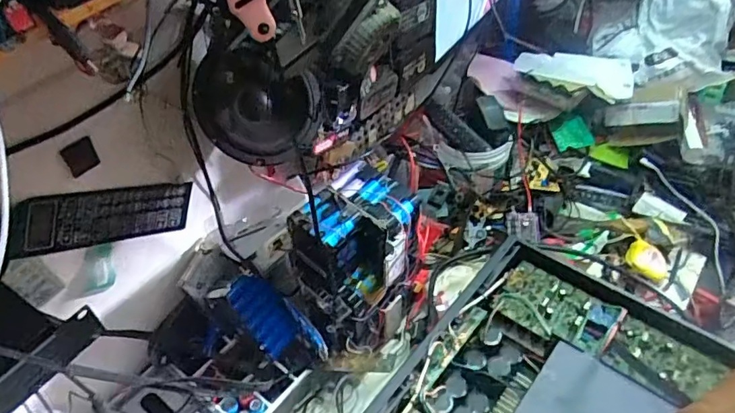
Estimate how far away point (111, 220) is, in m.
0.64
